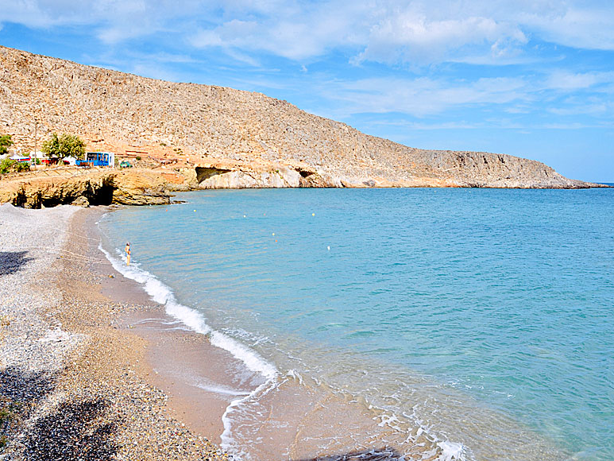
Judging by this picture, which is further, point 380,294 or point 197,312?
point 380,294

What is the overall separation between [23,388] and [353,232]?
2230 cm

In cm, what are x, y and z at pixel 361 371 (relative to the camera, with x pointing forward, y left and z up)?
(800, -95, -249)

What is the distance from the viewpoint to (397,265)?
1717cm

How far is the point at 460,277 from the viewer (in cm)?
1542

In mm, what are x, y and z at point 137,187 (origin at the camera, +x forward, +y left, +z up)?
(41994, 15689, 3941)

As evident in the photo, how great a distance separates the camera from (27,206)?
96.4 feet

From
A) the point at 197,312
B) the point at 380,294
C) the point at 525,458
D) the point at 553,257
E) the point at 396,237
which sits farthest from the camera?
the point at 396,237

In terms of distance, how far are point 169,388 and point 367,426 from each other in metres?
3.02

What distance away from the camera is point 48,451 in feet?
16.4

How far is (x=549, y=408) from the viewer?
692 centimetres

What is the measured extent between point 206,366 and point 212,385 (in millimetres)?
846

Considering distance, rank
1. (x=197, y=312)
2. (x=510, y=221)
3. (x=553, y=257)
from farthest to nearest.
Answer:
1. (x=510, y=221)
2. (x=553, y=257)
3. (x=197, y=312)

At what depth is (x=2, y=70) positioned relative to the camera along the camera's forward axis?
74.2m

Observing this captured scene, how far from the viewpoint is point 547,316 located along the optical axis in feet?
37.4

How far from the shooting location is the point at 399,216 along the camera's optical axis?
130 feet

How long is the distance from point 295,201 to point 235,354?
150 ft

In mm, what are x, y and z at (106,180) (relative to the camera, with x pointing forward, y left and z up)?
(39517, 17472, 4334)

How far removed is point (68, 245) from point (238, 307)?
34.5 ft

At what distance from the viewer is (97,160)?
5165 centimetres

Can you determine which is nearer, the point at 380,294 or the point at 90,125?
the point at 380,294

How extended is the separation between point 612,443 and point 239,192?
63.8 meters
